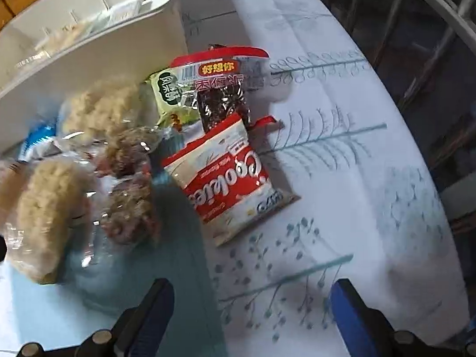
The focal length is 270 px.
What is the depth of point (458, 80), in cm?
25.8
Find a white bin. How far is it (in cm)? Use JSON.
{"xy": [36, 87], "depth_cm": 18.8}
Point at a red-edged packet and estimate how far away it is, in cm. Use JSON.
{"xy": [220, 172], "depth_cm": 19.7}
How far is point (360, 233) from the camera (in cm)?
20.6
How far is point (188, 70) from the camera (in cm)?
21.3
